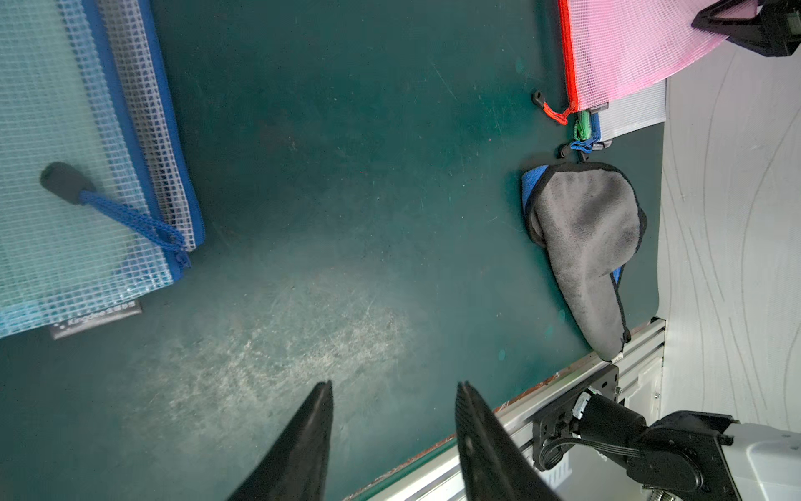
1. If you want to line up with the grey terry cloth at (585, 216), is it a left or a right move? Reply in plain English.
That's right.
2. How far in front of the tool tip does the grey terry cloth at (585, 216) sit along the gripper's axis, ignoring sideways offset? Answer in centimeters. No need to be exact. Reply in plain English.
Something like 23 centimeters.
